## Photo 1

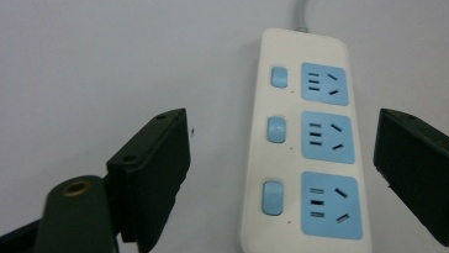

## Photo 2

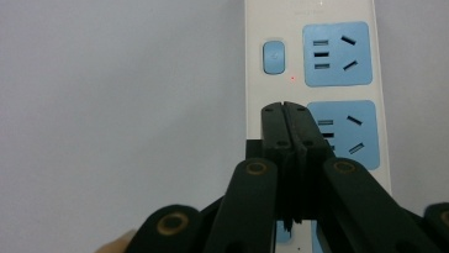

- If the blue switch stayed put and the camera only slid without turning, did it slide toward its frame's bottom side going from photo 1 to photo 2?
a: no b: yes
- b
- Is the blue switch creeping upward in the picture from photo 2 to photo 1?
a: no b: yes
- a
